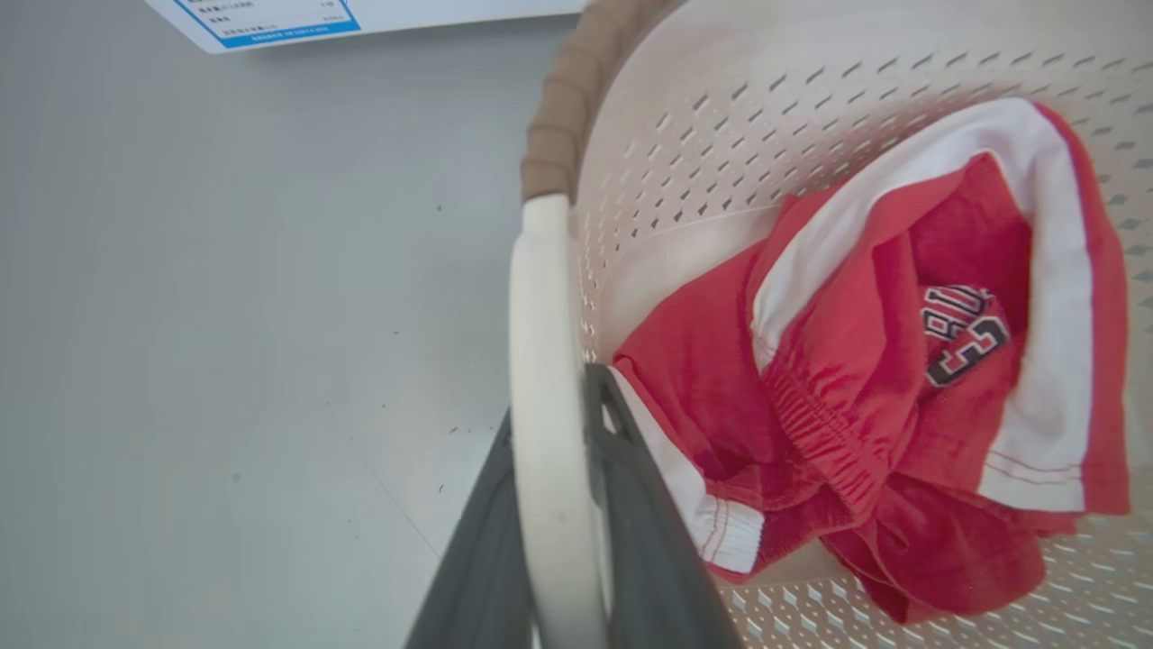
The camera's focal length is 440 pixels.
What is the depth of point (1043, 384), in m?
0.146
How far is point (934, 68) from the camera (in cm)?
14.3
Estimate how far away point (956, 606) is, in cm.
15.1
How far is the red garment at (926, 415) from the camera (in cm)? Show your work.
Actual size ≈ 16.5 cm
Edge pixels: (809, 195), (1022, 594)
Size in the image = √((1022 - 809)² + (594 - 195)²) = 452 px
Distance from the camera = focal length · actual size / size in the image = 440 · 16.5 / 452 = 16.1 cm
